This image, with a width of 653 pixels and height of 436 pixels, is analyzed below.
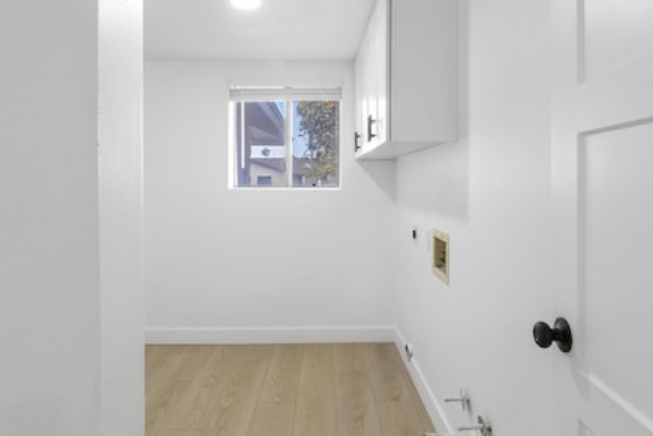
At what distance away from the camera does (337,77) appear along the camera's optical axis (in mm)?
3544

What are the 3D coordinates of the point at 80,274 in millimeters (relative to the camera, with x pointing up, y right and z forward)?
(-134, -586, 1071)

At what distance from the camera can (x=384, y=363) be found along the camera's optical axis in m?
3.21

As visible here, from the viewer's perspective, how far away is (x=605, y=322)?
78 centimetres

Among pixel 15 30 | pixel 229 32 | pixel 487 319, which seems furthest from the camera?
pixel 229 32

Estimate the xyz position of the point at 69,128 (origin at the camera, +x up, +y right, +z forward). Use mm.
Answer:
(206, -585, 1011)

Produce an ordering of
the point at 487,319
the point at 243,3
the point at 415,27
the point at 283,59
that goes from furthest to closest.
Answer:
the point at 283,59
the point at 243,3
the point at 415,27
the point at 487,319

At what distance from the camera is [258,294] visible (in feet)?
11.9

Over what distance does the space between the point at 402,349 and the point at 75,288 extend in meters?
2.66

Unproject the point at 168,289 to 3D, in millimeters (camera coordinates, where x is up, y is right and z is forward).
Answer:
(-573, -1271, 3621)

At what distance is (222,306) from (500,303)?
2.58 meters

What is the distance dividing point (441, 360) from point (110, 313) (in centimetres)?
157

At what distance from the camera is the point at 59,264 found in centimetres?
98

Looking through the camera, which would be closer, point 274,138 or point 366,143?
point 366,143

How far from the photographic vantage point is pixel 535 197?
1279 millimetres

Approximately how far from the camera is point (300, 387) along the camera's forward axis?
2846mm

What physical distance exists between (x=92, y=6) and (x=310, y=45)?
7.10ft

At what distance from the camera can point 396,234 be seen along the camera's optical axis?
353cm

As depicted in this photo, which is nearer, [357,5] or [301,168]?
[357,5]

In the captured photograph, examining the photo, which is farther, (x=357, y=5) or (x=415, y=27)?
(x=357, y=5)

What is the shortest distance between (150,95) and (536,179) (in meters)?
3.15

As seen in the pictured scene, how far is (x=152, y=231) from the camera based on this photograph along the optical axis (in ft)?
11.7

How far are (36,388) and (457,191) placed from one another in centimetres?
166
